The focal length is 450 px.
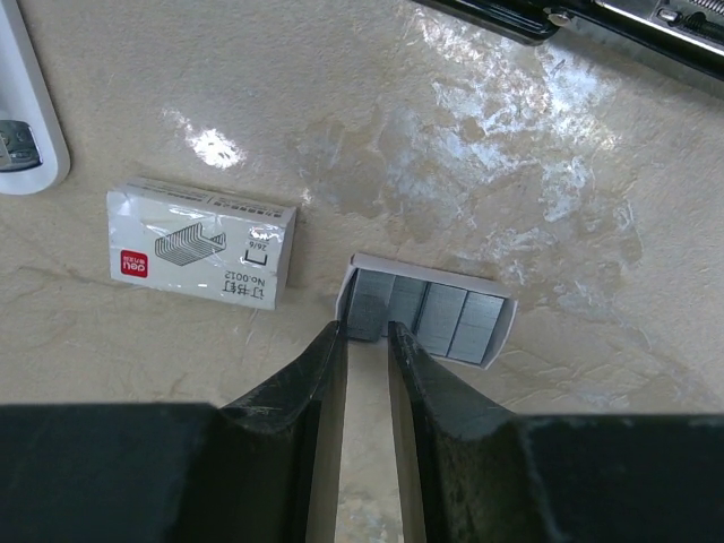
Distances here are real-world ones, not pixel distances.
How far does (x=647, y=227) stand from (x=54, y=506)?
0.169m

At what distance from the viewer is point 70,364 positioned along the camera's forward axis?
0.176 metres

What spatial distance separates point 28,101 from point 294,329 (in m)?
0.108

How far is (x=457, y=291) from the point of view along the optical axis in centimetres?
14.8

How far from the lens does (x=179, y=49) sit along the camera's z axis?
130 millimetres

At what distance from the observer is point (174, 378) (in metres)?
0.178

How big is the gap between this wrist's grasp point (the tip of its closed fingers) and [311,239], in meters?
0.037

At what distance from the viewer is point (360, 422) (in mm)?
185

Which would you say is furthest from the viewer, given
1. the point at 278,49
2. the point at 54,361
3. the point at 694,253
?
the point at 54,361

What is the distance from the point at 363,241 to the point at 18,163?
109mm

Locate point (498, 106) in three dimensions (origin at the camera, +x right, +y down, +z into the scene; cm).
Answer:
(3.9, -5.2, 13.5)

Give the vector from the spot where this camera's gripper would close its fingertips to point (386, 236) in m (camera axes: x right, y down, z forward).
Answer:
(0.007, -0.032, 0.003)

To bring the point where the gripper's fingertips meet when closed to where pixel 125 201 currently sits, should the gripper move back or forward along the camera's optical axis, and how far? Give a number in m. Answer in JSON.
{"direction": "back", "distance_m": 0.018}

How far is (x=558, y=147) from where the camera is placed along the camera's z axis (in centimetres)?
14.0

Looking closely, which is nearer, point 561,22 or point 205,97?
point 561,22

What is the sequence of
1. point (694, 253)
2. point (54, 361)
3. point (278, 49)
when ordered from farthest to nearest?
point (54, 361)
point (694, 253)
point (278, 49)

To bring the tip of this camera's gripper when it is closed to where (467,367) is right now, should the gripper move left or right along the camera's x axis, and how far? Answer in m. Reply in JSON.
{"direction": "right", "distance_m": 0.039}

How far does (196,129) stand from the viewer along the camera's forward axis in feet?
0.458

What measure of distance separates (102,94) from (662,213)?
184 millimetres

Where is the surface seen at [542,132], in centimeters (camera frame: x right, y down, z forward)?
(5.3, -4.5, 13.8)

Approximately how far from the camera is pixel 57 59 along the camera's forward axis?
0.132m

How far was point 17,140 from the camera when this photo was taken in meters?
0.132

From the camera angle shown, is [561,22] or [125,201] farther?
[125,201]

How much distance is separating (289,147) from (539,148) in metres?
0.079

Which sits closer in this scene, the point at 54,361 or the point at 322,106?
the point at 322,106

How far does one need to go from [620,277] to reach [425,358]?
0.091 m

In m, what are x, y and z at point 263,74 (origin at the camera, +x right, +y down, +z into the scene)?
(-0.032, -0.061, 0.133)
